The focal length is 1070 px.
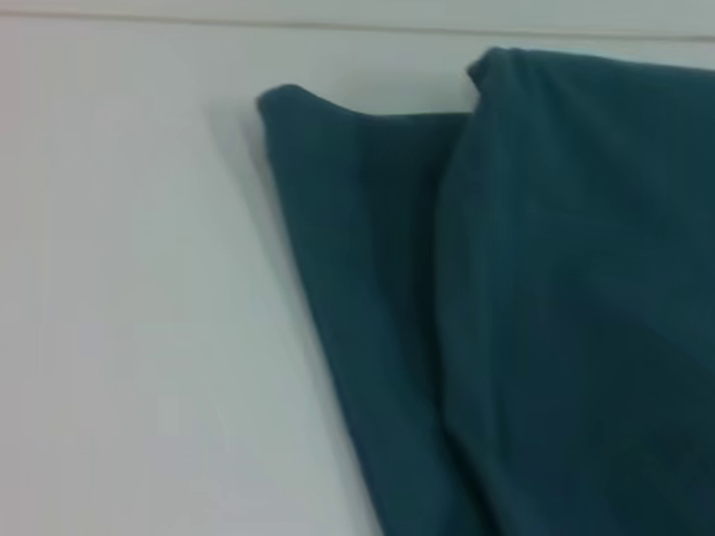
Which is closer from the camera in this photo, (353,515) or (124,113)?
(353,515)

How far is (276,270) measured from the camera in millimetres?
260

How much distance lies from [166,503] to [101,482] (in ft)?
0.044

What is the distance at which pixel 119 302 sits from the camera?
0.242 m

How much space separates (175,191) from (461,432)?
0.307 ft

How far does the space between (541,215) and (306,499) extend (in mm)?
94

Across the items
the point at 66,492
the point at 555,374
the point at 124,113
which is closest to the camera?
the point at 66,492

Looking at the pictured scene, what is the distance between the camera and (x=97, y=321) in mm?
238

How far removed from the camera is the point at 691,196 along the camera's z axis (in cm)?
28.3

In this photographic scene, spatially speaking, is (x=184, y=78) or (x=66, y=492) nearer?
(x=66, y=492)

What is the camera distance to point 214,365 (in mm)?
238

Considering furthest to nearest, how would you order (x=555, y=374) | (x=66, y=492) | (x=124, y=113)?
(x=124, y=113), (x=555, y=374), (x=66, y=492)

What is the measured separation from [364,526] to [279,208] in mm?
88

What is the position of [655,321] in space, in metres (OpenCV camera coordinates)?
(0.072, 0.013, 0.256)

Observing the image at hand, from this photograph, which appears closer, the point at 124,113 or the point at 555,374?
the point at 555,374

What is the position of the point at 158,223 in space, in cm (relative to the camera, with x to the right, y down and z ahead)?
(-4.7, -1.1, 26.0)

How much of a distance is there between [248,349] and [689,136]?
138 mm

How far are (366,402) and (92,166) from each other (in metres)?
0.091

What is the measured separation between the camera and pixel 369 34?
327mm

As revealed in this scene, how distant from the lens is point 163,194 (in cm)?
26.6

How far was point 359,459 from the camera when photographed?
231mm

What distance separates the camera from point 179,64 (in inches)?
11.70

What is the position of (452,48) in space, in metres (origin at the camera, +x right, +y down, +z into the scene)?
(0.029, -0.068, 0.334)
